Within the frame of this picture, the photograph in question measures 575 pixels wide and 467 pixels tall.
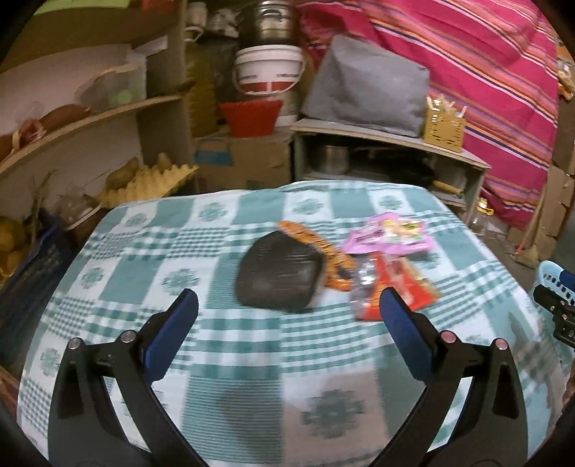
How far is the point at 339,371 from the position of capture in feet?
0.509

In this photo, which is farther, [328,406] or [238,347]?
[238,347]

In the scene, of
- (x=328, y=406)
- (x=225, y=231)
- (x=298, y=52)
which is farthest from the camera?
(x=298, y=52)

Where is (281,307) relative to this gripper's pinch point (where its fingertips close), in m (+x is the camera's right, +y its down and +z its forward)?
(-0.006, 0.040, 0.073)

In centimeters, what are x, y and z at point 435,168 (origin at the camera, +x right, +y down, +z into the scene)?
(63.7, -25.9, 77.9)

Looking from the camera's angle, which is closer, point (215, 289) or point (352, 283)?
point (352, 283)

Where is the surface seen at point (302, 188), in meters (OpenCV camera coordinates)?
(0.026, -0.071, 0.393)

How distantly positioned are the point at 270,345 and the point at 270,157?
572mm

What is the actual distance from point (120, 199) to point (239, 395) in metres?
0.644

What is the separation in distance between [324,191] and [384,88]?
1.809 feet

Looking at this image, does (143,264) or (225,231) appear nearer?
(143,264)

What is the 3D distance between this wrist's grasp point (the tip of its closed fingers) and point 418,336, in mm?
82

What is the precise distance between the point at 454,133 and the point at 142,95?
3.400 ft

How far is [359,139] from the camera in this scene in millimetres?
834

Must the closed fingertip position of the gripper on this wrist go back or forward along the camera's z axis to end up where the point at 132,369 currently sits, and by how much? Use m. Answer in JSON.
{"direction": "back", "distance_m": 0.084}

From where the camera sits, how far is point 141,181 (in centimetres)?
61.7

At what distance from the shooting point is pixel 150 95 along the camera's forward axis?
0.566 meters

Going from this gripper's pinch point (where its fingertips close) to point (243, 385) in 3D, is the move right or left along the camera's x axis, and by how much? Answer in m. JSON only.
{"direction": "left", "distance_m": 0.035}

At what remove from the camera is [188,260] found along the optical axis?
10.57 inches

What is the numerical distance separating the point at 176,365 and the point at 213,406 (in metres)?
0.053

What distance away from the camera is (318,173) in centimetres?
85.8

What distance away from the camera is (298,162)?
0.774 metres

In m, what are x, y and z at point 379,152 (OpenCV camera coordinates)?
(0.433, -0.357, 0.941)

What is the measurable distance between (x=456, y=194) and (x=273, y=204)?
1.989ft

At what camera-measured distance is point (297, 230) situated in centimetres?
28.3

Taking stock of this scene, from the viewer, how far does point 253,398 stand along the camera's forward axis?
0.447 feet

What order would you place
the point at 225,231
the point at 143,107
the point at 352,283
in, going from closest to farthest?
the point at 352,283 < the point at 225,231 < the point at 143,107
